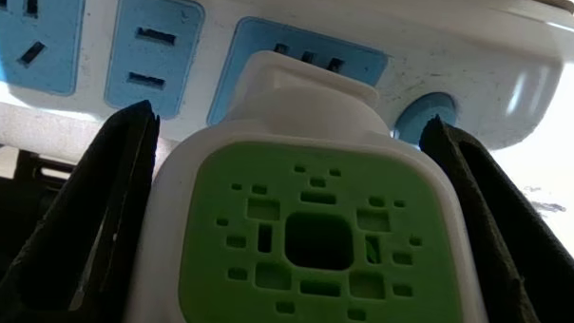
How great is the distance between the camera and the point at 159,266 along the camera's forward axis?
0.251 ft

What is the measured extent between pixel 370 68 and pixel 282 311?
9.1 cm

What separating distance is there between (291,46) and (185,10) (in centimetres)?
2.7

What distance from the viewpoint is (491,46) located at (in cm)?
15.1

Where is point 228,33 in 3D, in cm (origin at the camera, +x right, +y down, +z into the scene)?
(-1.4, -3.0, 14.5)

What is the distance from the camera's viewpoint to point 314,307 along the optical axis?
7.4 centimetres

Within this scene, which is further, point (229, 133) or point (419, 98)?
point (419, 98)

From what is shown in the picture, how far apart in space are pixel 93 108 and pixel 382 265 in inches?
4.19

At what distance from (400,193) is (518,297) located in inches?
0.79

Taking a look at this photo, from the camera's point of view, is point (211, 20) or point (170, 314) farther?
point (211, 20)

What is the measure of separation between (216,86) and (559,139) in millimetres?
93

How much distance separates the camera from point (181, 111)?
16.0 centimetres

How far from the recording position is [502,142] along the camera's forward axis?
17.0 centimetres

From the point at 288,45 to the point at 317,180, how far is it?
0.07 metres

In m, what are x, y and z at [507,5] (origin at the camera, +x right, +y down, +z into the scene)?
(0.055, -0.040, 0.160)

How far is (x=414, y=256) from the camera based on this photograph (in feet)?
0.27

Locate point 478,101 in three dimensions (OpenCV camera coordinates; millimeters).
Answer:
(48, -15, 161)

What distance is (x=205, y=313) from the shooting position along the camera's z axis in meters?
0.07

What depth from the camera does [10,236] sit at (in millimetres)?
444

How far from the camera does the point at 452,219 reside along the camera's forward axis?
86mm

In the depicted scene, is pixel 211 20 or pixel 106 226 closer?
pixel 106 226
